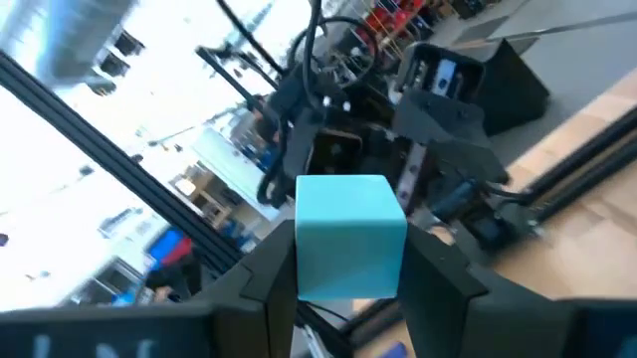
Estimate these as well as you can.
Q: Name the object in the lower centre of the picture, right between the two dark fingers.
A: a light teal block
Q: depth of the point at <574, 104>
(Unit: meters)
A: About 1.93 m
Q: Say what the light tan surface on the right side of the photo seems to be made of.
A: wood
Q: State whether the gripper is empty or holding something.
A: The gripper is holding something.
Q: What is the depth value of the point at <557, 34>? (Unit: meters)
A: About 2.77 m
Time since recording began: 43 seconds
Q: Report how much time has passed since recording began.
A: 43 seconds
